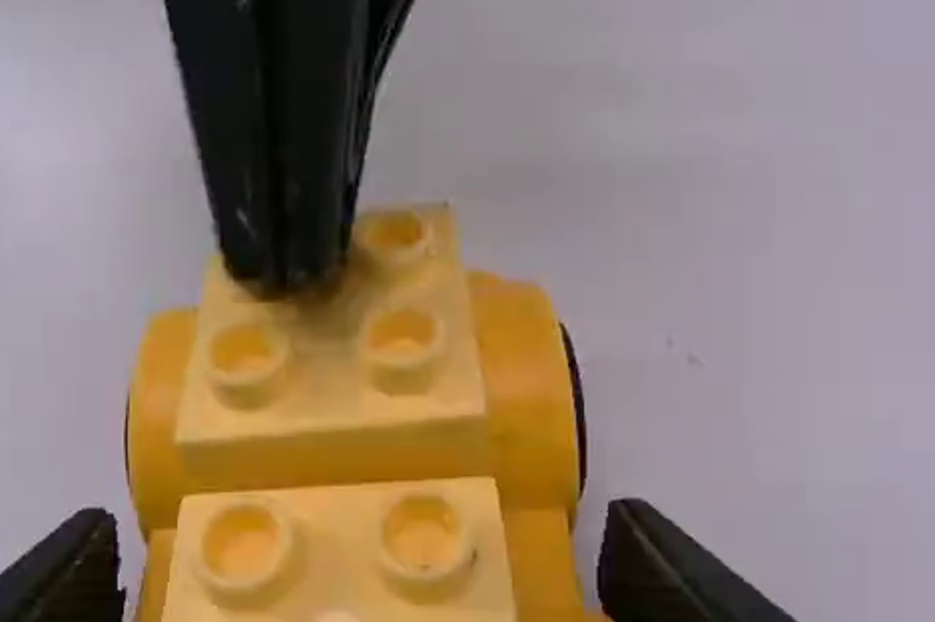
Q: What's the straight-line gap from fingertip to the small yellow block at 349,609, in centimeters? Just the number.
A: 2.5
